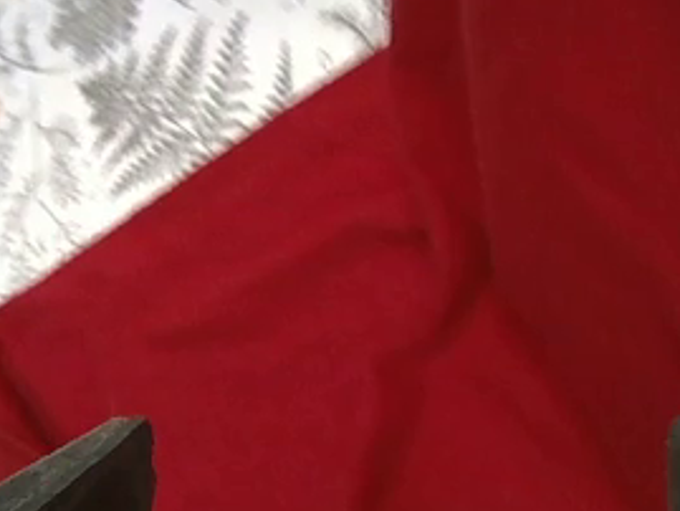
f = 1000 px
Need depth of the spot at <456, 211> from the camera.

~30.8 cm

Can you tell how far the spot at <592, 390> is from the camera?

~26.1 cm

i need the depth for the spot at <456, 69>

~30.7 cm

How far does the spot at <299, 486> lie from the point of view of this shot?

~31.3 cm

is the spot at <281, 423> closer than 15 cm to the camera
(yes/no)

no

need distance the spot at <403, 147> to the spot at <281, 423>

~9.8 cm

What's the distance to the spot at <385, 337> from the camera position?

~31.3 cm

